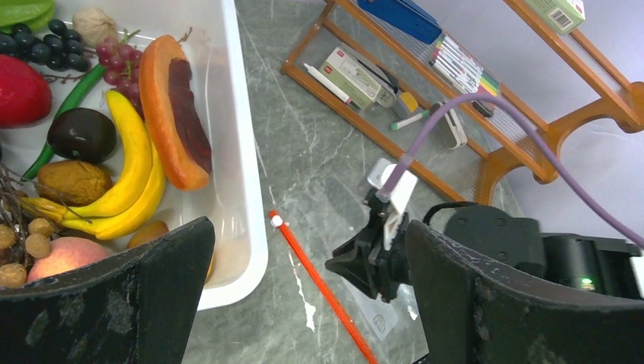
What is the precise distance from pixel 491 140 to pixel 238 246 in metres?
0.659

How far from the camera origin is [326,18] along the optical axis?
23.67 inches

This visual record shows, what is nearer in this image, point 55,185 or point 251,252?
point 251,252

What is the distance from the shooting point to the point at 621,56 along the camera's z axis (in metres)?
0.624

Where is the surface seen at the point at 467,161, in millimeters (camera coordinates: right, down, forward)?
(333, -52, 742)

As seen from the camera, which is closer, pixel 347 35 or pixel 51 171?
pixel 51 171

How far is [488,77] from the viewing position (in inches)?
22.95

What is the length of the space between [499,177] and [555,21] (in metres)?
0.323

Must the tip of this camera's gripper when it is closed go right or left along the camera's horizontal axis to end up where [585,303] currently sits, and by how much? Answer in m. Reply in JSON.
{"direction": "right", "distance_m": 0.047}

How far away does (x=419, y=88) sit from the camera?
714 millimetres

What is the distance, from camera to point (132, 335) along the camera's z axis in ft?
0.279

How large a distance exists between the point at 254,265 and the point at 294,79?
39.7 cm

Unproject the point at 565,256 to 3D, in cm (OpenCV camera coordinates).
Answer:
(21.0, 6.2, 27.8)

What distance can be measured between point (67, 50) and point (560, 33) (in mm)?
655

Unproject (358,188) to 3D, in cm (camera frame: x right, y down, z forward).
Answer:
(6.6, 0.8, 57.3)

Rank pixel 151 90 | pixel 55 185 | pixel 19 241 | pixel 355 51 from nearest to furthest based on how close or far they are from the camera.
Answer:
pixel 19 241 < pixel 55 185 < pixel 151 90 < pixel 355 51

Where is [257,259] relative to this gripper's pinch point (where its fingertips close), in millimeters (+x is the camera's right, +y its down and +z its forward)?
(-52, 51, 149)

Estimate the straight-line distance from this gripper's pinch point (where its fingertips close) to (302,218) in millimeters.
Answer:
354

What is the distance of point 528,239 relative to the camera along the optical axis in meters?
0.235

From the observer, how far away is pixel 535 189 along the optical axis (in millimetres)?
792

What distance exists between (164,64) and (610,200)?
862 millimetres

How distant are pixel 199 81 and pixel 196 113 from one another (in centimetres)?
6.9

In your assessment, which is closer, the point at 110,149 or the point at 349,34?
the point at 110,149

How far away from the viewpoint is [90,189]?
345mm

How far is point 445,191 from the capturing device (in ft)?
2.093

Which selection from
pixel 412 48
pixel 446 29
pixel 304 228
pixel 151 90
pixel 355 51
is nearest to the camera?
pixel 151 90

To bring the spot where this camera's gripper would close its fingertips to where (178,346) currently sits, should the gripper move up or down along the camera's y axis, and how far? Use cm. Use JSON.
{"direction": "down", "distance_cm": 3.9}
